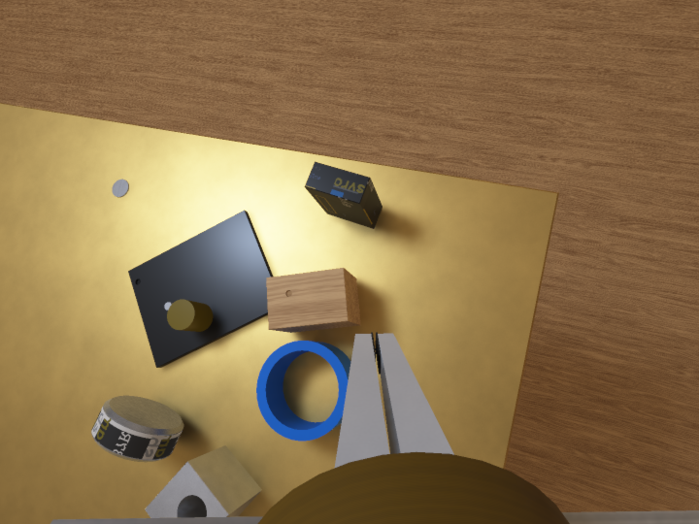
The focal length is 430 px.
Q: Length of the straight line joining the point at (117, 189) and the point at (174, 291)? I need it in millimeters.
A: 178 millimeters
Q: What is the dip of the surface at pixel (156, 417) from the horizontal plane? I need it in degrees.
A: 90 deg
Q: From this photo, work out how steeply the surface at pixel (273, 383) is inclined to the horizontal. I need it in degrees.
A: 90 deg
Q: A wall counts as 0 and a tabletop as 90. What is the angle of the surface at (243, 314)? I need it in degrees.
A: 90 deg
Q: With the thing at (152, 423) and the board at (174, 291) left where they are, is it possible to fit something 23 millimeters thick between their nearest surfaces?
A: yes
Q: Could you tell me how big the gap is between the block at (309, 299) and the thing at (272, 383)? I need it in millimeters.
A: 13 millimeters
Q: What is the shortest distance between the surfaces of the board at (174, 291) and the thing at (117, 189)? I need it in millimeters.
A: 107 millimeters
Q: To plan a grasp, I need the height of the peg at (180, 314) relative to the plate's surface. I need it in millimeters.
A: 39 millimeters
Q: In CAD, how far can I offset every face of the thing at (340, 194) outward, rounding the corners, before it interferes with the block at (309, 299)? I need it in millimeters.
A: 61 millimeters
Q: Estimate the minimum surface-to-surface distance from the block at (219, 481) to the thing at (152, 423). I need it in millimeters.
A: 29 millimeters
